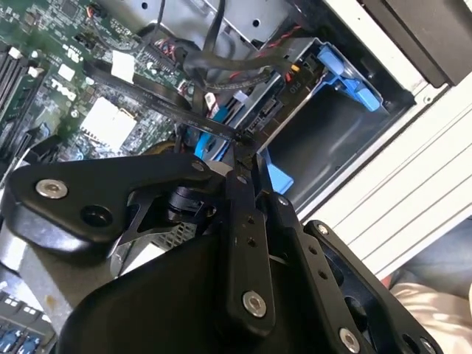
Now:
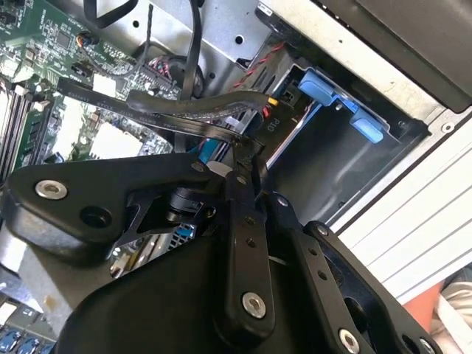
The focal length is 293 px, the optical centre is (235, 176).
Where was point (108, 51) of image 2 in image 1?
[114, 26]
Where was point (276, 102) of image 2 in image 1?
[298, 69]
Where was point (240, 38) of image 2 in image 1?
[257, 22]
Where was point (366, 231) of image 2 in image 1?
[335, 223]
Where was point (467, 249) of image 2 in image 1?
[416, 242]
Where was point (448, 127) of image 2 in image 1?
[428, 99]
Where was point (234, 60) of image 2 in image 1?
[249, 41]
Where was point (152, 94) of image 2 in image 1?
[153, 73]
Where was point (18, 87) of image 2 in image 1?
[13, 49]
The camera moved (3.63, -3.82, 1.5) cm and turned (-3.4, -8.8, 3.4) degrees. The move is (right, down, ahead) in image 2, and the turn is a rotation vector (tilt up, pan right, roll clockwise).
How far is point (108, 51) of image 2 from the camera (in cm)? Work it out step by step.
Match in image 1: (114, 26)
Lens distortion: small
With the camera's turn undone = (114, 26) rotated by (3.4, 8.8, -3.4) degrees = (152, 18)
Shift in x = 152 - 108 = 44 px
Pixels from centre = 152 - 235 = -83 px
Depth = (focal length · move right - pixels from centre · move ahead) / shift = (293 · 3.63 - (-83) · 1.5) / 44 = (1063.59 - (-124.5)) / 44 = 1188.09 / 44 = 27.0 cm
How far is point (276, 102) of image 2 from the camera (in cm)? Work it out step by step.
Match in image 1: (298, 69)
Lens distortion: small
With the camera's turn undone = (298, 69) rotated by (3.4, 8.8, -3.4) degrees = (342, 38)
Shift in x = 342 - 276 = 66 px
Pixels from centre = 342 - 235 = 107 px
Depth = (focal length · move right - pixels from centre · move ahead) / shift = (293 · 3.63 - 107 · 1.5) / 66 = (1063.59 - 160.5) / 66 = 903.09 / 66 = 13.7 cm
